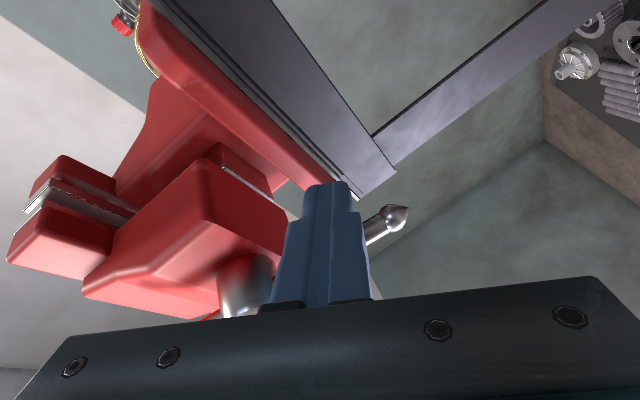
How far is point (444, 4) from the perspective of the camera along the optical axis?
3.522 feet

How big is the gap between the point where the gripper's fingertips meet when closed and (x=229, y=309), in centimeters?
6.5

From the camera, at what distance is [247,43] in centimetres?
17.4

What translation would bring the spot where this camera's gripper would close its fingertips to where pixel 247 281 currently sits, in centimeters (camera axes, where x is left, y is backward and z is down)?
(3.7, 0.9, 3.5)

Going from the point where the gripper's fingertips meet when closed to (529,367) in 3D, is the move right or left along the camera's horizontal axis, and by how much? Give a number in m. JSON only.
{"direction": "right", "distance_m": 0.026}

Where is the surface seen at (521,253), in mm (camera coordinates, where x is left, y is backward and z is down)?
(-1008, -1630, 268)

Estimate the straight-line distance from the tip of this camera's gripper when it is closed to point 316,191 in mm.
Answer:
14

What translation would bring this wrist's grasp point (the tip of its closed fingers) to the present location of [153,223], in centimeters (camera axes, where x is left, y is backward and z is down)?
(8.6, -0.6, 1.1)

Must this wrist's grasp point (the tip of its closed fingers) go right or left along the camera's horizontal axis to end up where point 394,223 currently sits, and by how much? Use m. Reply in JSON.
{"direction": "right", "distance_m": 0.027}

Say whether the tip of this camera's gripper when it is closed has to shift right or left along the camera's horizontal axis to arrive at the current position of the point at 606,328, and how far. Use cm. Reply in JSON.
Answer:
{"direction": "right", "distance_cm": 3.9}

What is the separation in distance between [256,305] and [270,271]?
0.065 feet

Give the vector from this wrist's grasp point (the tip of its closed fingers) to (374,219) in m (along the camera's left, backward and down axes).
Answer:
(-0.019, 0.010, 0.008)

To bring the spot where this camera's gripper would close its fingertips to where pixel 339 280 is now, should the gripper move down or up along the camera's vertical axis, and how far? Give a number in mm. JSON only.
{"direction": "down", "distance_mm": 21}

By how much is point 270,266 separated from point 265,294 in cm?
1.7

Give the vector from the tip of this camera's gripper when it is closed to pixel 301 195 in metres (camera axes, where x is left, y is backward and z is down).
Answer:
(0.088, -1.313, -0.021)

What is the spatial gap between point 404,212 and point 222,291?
0.288ft

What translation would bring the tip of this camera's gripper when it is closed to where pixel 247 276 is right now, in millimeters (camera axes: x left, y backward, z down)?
(37, 7, 33)

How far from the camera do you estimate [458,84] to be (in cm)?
24.9

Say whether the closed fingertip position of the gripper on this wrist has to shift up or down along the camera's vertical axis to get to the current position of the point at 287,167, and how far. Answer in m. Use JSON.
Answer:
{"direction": "up", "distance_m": 0.021}

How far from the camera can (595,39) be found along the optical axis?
936 millimetres
